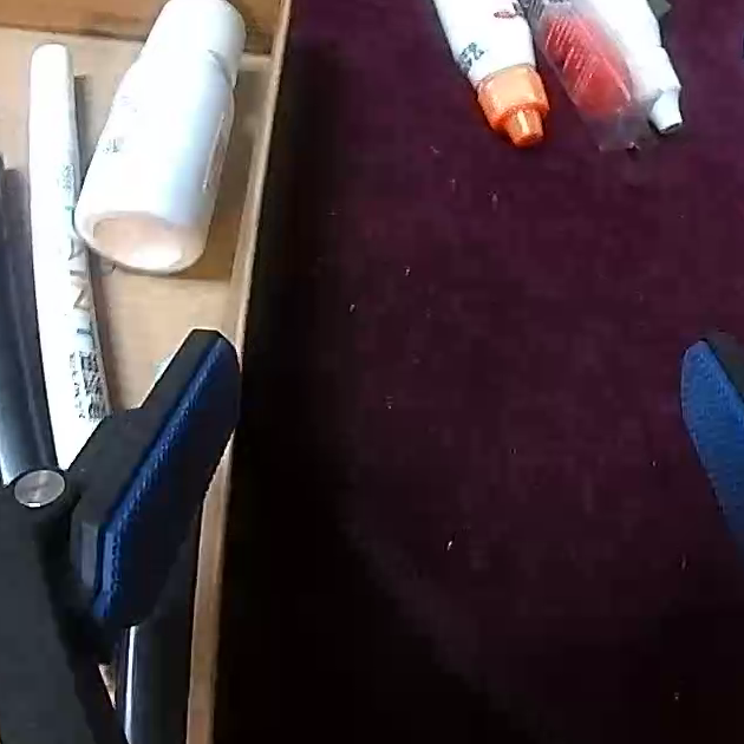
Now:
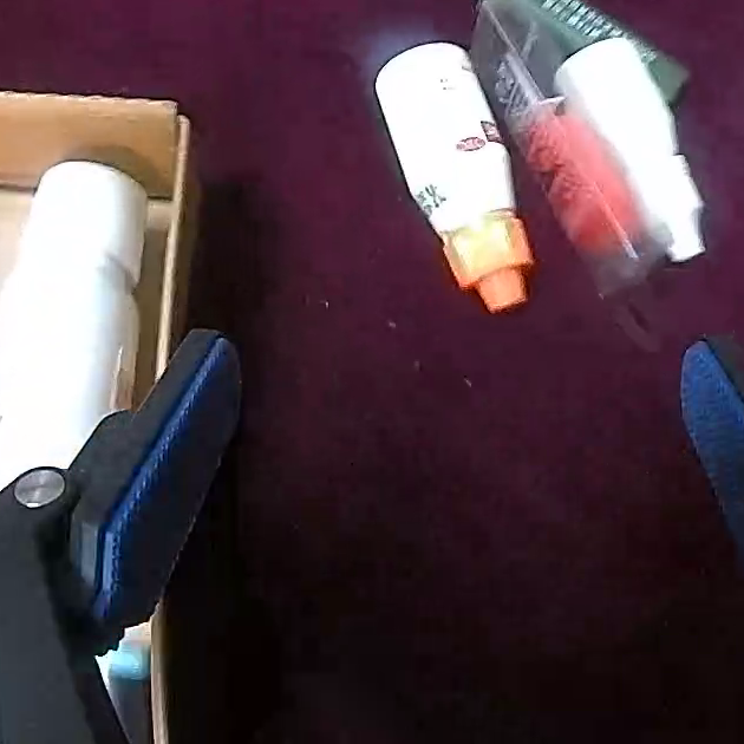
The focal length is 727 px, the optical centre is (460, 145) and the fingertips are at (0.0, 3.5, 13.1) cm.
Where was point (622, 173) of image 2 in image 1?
[619, 59]
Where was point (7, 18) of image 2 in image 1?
out of view
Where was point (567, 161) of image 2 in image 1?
[576, 44]
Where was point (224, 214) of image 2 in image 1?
[302, 64]
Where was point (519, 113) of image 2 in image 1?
[538, 13]
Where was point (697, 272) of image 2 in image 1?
[678, 146]
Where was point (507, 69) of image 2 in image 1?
out of view
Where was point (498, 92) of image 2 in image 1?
out of view
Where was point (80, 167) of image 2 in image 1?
out of view
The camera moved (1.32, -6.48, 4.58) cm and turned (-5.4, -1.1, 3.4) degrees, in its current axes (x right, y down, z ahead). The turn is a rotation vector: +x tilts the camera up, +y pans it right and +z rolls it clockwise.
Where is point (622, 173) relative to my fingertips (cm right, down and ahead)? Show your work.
Match in image 1: (619, 59)
Lens distortion: small
Corrected for the turn = (619, 59) rotated by (5.4, 1.1, -3.4) degrees = (629, -22)
Parallax in y = -22 - 173 = -195 px
Pixels from centre = -22 - 145 = -167 px
Depth = (focal length * move down - pixels from centre * move ahead) / parallax = (727 * (-6.48) - (-167) * 4.58) / (-195) = (-4710.96 - (-764.86)) / (-195) = -3946.1 / (-195) = 20.2 cm
Right of the camera = (x - centre x) * depth / focal length = (622 - 460) * 20.2 / 727 = 4.5 cm
Down from the camera = (y - centre y) * depth / focal length = (173 - 145) * 20.2 / 727 = 0.8 cm
Offset = (right, down, depth) - fingertips = (4.5, 0.8, 20.2) - (0.0, 3.5, 13.1) = (4.5, -2.7, 7.1) cm
Between the fingers? no
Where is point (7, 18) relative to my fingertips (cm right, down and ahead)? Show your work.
Match in image 1: out of view, so can't triangulate
Depth by eye ≈ 21.5 cm
Right of the camera ≈ -15.8 cm
Down from the camera ≈ -4.4 cm
Offset = (right, down, depth) - fingertips = (-15.8, -4.4, 21.5) - (0.0, 3.5, 13.1) = (-15.8, -7.9, 8.4) cm
Between the fingers? no
